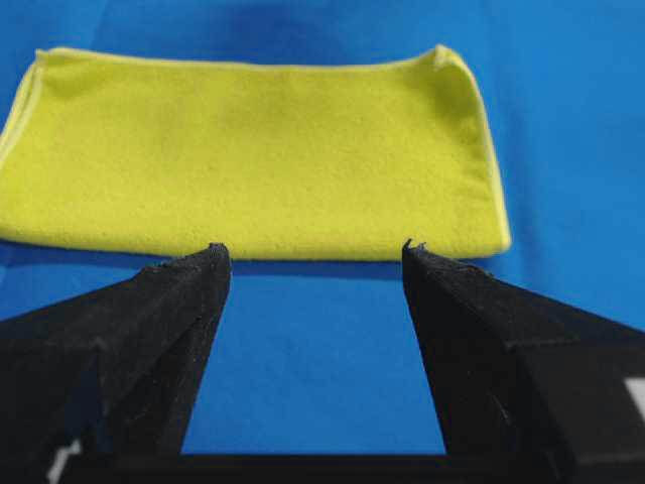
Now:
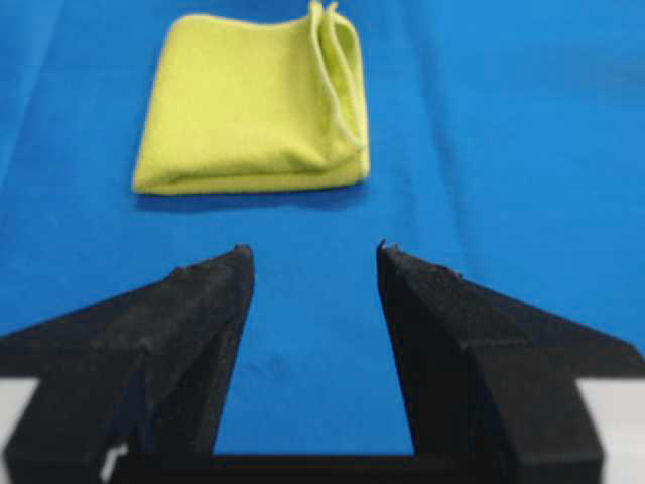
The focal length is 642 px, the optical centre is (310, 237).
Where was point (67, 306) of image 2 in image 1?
hidden
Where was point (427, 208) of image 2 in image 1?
hidden
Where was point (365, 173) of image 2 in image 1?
hidden
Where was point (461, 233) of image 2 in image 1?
hidden
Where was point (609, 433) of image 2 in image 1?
on the gripper
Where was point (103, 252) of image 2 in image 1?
hidden
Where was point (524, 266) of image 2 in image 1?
hidden
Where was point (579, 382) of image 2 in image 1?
on the gripper
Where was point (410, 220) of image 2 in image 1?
hidden
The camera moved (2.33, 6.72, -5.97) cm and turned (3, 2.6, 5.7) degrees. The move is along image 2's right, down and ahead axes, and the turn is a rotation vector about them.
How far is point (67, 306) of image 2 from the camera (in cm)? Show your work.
In image 1: hidden, so can't triangulate
Estimated depth ≈ 34.9 cm
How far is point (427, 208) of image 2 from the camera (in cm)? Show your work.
In image 1: hidden, so can't triangulate
Estimated depth ≈ 37.8 cm
